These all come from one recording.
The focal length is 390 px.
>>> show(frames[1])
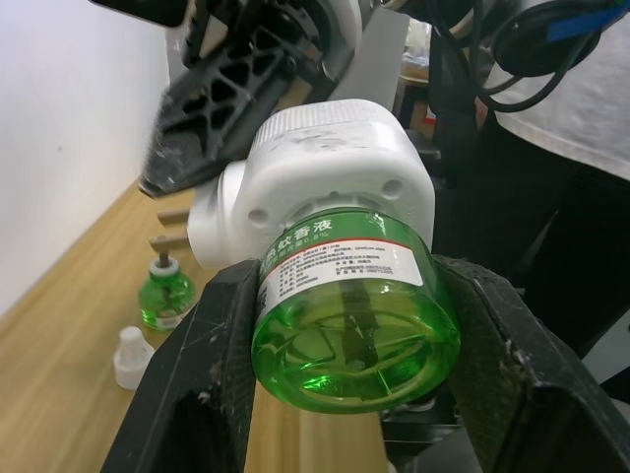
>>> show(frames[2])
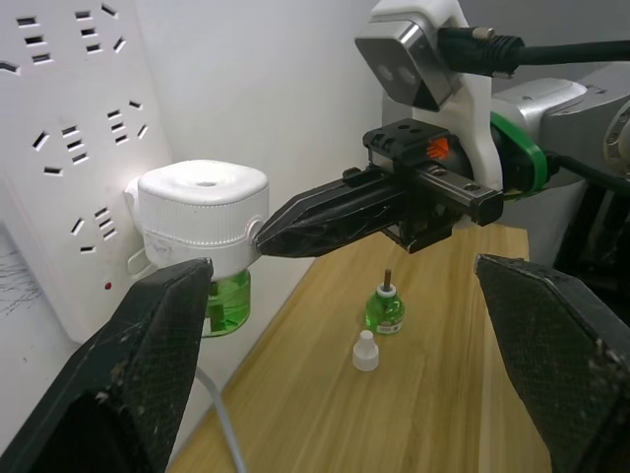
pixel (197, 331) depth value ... 9.0 cm.
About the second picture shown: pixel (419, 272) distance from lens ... 52.5 cm.
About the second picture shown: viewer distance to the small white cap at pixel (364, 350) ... 38.3 cm.
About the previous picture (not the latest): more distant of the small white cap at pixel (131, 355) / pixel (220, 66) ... The small white cap at pixel (131, 355).
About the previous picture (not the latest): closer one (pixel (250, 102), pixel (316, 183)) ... Pixel (316, 183).
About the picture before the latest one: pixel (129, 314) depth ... 33.2 cm.
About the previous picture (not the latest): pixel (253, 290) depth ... 8.1 cm.
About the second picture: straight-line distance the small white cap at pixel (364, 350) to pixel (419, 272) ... 18.0 cm.
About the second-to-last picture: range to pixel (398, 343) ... 7.3 cm.
